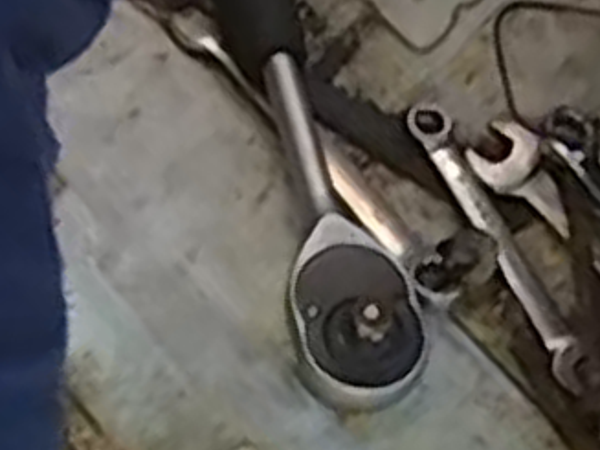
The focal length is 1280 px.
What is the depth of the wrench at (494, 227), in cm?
46.7
